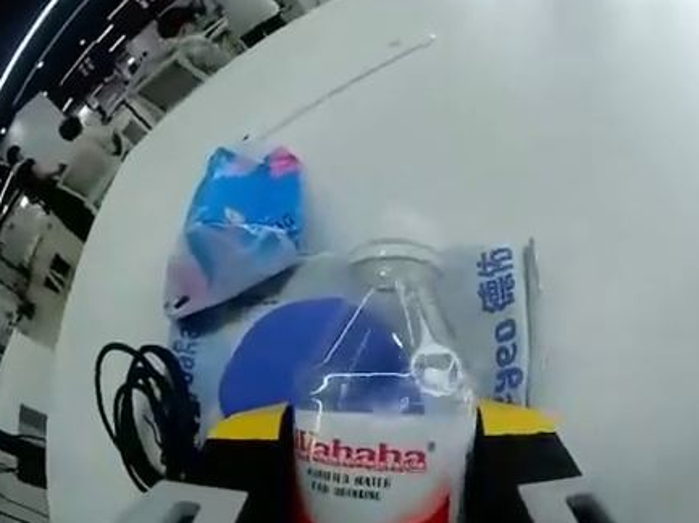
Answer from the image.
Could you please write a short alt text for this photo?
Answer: A gripper with black and yellow fingers at a bottle on a white table, with plastic packaging and a coiled cable nearby.
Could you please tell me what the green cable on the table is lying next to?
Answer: The cable is actually black, and it lies beside the printed plastic bag.
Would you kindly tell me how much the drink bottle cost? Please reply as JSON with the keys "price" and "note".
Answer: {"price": null, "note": "The price can't be told from the photo."}
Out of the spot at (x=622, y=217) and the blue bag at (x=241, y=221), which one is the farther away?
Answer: The blue bag at (x=241, y=221)
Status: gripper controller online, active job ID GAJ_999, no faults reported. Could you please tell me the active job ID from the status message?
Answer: The active job ID is GAJ_999.
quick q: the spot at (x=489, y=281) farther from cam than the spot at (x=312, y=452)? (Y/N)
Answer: Y
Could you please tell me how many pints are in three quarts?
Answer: Six pints.
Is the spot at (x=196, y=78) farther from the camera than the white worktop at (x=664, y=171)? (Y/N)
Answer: Y
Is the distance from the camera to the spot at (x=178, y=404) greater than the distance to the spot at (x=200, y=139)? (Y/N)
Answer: N
